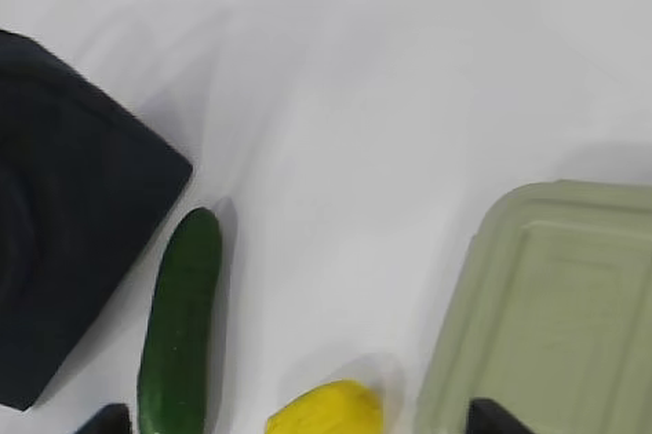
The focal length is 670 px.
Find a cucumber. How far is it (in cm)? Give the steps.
Pixel: (181, 338)
Edge pixels: (146, 333), (210, 339)
Size in the image = sqrt((210 - 146)^2 + (339 - 333)^2) = 64 px
Physical size: about 4.1 cm
Depth = focal length * physical size / size in the image = 670 * 4.1 / 64 = 42.9 cm
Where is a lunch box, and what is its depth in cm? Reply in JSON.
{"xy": [579, 331], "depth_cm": 26.6}
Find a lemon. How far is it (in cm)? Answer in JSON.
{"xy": [323, 430], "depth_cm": 34.4}
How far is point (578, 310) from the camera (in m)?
0.269
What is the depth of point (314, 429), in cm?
34.5
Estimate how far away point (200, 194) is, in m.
0.507
